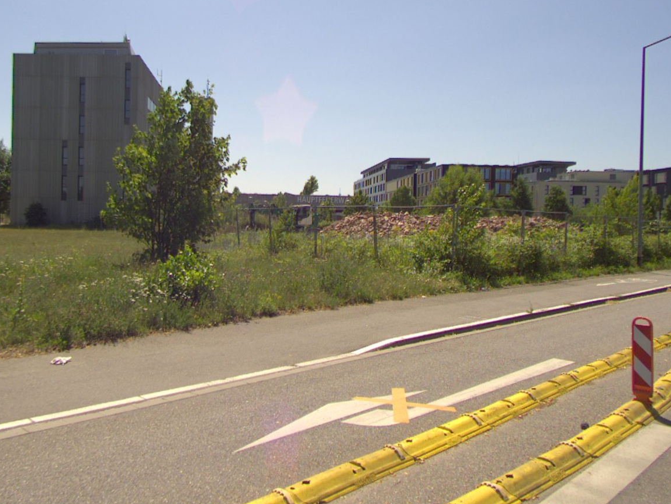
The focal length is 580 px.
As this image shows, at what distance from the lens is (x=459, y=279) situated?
46.5 feet

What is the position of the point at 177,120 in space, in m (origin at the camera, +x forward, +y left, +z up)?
(15.65, 4.40, 3.52)

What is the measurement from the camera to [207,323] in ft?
27.0

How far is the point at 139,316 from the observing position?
24.8ft

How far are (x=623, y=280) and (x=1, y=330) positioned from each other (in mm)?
17161

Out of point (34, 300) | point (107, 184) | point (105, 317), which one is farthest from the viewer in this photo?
point (107, 184)

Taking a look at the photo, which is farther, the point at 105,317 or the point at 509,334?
the point at 509,334

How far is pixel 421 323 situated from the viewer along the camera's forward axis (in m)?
9.06

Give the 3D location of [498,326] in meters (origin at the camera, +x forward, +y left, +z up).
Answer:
(9.61, -2.47, -1.11)

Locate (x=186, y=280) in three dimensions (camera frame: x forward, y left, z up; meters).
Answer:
(8.66, 2.28, -0.43)

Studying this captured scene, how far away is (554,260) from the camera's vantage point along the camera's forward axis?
1953 centimetres

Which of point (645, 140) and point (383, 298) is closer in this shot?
point (383, 298)

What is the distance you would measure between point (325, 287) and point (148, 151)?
7.87m

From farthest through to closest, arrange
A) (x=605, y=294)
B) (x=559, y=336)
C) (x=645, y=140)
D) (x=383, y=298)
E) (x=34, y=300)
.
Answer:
1. (x=645, y=140)
2. (x=605, y=294)
3. (x=383, y=298)
4. (x=559, y=336)
5. (x=34, y=300)

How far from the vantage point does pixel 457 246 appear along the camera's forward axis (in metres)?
15.3

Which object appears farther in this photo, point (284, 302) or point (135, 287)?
point (284, 302)

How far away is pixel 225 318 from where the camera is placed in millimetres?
8514

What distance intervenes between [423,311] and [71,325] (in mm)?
6011

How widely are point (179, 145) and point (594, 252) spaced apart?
14.7 m

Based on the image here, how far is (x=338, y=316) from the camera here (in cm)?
949

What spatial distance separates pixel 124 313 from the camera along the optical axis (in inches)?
298

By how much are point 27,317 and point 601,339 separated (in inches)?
308

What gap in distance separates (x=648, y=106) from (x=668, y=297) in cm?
1153
